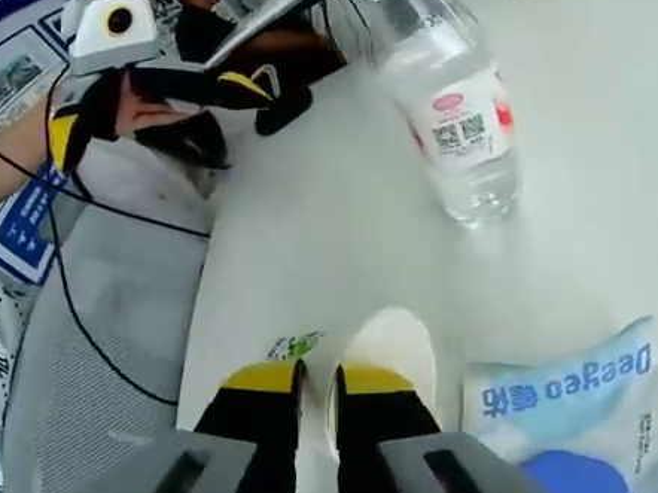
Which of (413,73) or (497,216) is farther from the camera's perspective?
(497,216)

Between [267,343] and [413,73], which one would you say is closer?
[413,73]

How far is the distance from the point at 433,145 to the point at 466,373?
0.368 feet

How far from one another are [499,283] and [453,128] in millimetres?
97

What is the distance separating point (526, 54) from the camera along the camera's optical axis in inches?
9.48

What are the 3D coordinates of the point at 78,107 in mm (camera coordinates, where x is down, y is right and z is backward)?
(-88, -165, -142)

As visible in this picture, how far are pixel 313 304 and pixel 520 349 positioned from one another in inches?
5.85

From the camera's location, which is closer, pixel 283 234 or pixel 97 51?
pixel 97 51

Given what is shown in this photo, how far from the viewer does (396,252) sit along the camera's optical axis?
0.719ft

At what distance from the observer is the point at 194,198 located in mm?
570

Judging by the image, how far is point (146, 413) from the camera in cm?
24.9

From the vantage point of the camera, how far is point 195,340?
285mm

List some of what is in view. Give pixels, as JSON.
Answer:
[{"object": "cable", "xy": [88, 335]}, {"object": "clear water bottle", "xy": [439, 84]}, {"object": "blue tissue packet", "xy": [567, 413]}, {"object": "small clear container", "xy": [396, 340]}, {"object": "white table", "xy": [640, 157]}]

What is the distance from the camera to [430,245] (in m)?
0.207

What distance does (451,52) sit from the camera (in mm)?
98

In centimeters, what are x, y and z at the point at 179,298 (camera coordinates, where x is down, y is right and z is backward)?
(6.2, -17.0, -32.7)

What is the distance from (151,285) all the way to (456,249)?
0.309 meters

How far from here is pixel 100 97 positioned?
17.9 centimetres
